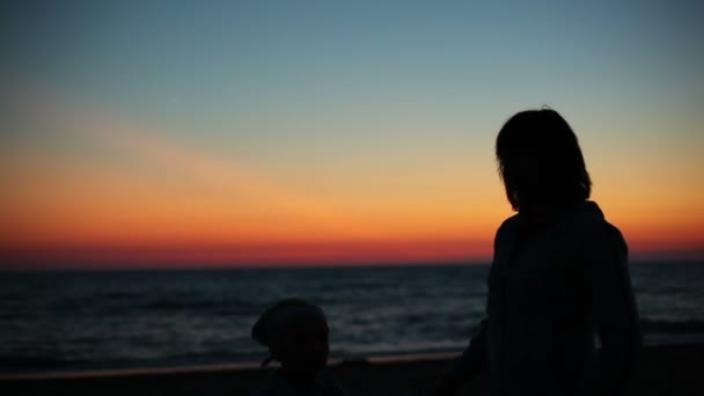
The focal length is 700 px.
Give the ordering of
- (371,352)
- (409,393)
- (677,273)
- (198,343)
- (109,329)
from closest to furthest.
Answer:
(409,393), (371,352), (198,343), (109,329), (677,273)

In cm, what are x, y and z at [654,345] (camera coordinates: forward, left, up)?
(1563, -681, -332)

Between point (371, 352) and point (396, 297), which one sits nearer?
point (371, 352)

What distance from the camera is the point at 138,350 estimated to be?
64.2 feet

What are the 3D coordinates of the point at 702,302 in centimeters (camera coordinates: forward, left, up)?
(3647, -1838, -550)

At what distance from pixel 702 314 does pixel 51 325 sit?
1055 inches

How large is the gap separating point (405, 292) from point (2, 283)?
38759 mm

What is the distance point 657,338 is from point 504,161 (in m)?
19.1

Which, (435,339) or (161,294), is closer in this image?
(435,339)

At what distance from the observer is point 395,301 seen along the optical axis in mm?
42781

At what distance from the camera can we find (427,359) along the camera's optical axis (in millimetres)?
13297

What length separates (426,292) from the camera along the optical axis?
5203 cm

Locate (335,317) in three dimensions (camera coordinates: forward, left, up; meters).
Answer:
(31.33, 0.76, -5.40)

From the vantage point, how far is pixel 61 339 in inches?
899

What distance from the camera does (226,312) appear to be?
3419 cm

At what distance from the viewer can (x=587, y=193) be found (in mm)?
1963

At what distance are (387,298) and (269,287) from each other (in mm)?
18187

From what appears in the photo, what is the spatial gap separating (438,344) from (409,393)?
61.2ft

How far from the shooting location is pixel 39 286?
5653 cm

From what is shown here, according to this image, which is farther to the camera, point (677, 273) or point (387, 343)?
point (677, 273)

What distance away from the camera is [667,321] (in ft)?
86.4

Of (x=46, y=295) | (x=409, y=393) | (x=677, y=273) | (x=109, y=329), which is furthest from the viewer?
(x=677, y=273)

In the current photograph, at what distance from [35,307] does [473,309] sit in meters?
23.1
